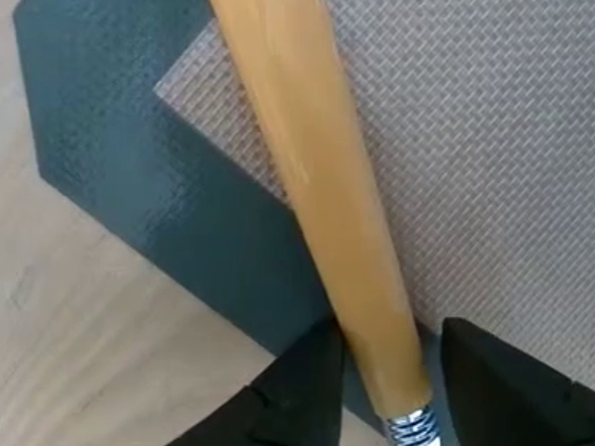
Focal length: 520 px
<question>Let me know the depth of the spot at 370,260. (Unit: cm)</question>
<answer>8.9 centimetres</answer>
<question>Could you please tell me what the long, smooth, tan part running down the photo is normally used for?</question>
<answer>It looks like a handle, which is normally used for holding a tool or utensil.</answer>
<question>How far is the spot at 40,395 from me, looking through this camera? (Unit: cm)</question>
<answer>10.3 centimetres</answer>
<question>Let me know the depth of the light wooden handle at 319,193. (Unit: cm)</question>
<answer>8.6 centimetres</answer>
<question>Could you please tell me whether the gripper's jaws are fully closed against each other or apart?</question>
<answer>They are apart.</answer>
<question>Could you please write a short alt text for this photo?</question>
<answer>A close-up from a gripper's camera shows a long, tan handle above layered mats on a pale wood-grain surface.</answer>
